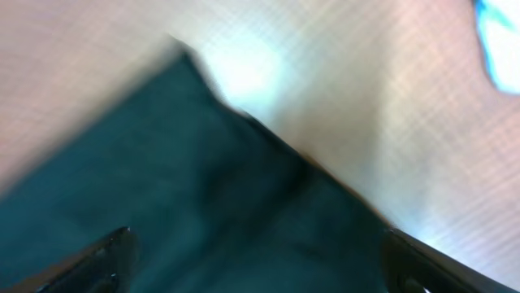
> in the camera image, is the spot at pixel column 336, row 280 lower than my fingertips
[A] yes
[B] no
A
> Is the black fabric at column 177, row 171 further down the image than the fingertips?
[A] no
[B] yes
A
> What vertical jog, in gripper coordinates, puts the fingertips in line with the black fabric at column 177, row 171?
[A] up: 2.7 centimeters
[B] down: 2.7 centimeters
B
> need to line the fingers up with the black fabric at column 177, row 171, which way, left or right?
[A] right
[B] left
B
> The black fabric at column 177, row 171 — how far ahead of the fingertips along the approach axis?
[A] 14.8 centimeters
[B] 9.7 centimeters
B
